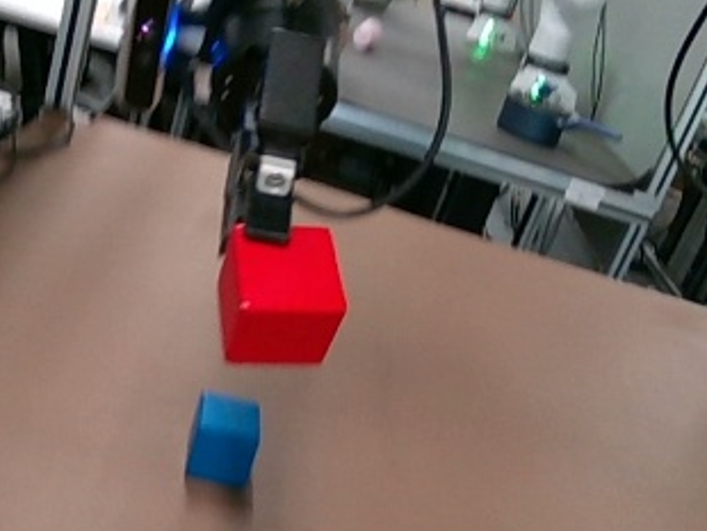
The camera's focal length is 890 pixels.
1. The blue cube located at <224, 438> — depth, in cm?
69.0 cm.
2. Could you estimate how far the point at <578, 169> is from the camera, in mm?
2213 mm.
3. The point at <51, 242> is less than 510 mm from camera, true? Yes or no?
No.
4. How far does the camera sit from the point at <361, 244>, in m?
1.287 m.
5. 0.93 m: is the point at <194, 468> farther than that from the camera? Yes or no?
No.
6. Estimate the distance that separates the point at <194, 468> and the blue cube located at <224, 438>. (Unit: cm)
3.9 cm.
